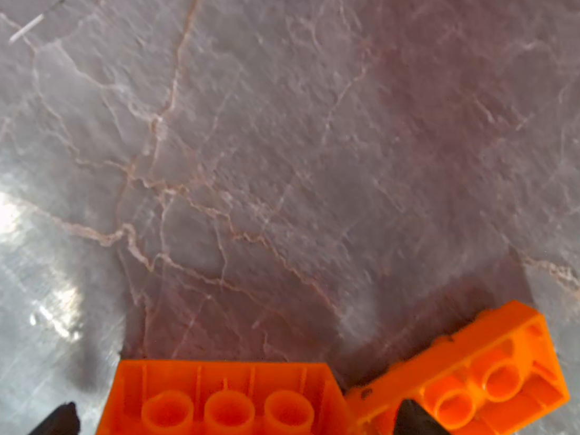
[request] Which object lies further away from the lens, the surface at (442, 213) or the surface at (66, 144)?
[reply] the surface at (442, 213)
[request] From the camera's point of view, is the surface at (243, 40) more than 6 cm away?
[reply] yes
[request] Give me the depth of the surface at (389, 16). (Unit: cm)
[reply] approx. 9.7 cm
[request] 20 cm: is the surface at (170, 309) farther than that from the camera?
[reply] no
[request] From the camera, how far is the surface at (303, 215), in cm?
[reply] approx. 10.3 cm
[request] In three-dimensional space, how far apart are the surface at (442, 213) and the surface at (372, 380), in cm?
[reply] approx. 5.4 cm
